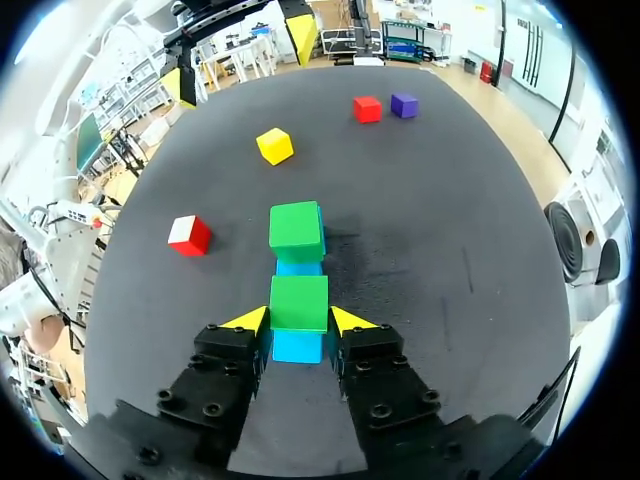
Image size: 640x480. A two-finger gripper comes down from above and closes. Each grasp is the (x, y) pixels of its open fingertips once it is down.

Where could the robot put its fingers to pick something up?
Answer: [[185, 270], [201, 214]]

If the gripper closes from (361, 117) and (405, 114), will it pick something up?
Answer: No

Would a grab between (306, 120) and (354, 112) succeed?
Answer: No

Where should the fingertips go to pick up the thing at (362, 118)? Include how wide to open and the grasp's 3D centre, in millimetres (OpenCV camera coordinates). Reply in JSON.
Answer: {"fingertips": [[346, 112], [387, 115]], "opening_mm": 62, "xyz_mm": [89, -174, 264]}

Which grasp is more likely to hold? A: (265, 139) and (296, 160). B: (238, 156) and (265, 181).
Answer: A

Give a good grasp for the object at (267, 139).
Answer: [[258, 161], [294, 140]]

